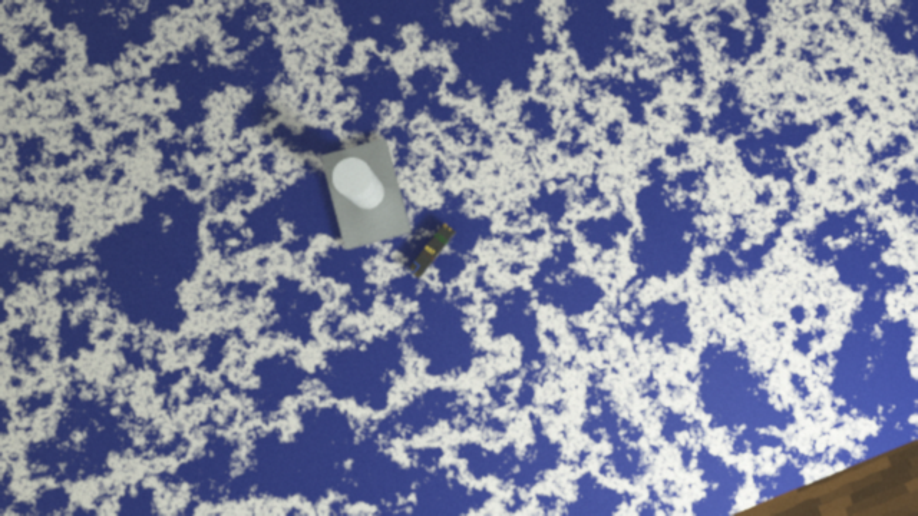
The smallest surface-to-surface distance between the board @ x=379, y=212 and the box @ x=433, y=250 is 0.9 inches.
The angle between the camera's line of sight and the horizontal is 87°.
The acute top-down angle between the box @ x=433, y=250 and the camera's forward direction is 37°.
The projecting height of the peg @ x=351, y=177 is 2.6 inches.
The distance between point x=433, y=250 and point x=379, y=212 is 2.7 inches.
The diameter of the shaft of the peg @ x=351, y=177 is 1.3 inches.
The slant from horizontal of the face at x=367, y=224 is 0°.
